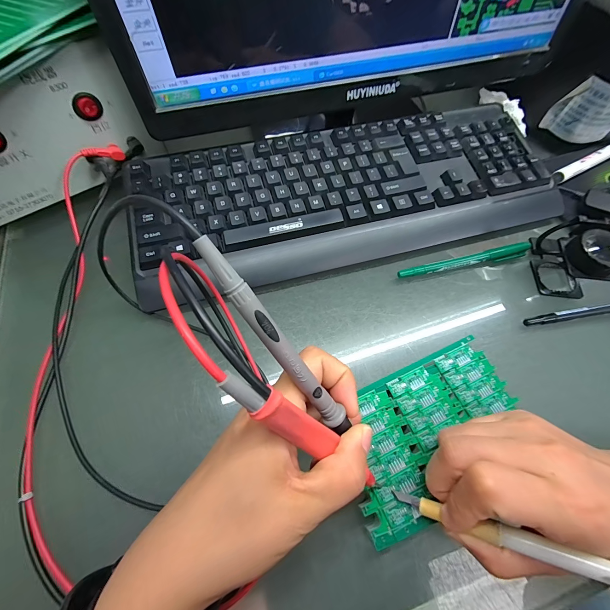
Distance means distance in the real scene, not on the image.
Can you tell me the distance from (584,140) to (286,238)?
0.399m

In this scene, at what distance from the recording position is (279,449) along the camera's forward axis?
126mm

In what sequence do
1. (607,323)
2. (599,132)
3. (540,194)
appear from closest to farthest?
1. (607,323)
2. (540,194)
3. (599,132)

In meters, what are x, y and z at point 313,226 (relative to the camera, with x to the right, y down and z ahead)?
(0.008, -0.074, 0.268)

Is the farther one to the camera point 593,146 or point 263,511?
point 593,146

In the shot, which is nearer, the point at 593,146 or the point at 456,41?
the point at 456,41

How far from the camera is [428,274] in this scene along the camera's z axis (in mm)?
279

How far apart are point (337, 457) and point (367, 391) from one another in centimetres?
8.4

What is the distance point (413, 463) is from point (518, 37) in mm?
428

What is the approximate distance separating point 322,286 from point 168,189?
0.173 m

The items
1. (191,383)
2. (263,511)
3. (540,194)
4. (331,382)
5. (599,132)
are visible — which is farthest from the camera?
(599,132)

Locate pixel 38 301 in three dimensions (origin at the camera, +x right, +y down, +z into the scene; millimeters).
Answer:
(-258, -4, 277)

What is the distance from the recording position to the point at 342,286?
27.5cm

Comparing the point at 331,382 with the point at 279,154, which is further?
the point at 279,154

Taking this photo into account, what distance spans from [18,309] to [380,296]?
0.334 metres

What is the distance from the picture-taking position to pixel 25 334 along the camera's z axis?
0.257 metres

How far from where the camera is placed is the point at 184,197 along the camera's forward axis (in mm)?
270

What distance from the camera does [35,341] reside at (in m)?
0.261

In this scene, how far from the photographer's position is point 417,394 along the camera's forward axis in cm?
21.3

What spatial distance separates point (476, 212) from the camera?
0.980ft

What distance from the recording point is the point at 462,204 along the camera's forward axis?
0.976ft

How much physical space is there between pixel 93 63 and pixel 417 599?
0.463m

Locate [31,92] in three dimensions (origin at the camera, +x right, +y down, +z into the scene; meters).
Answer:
(-0.219, -0.170, 0.229)
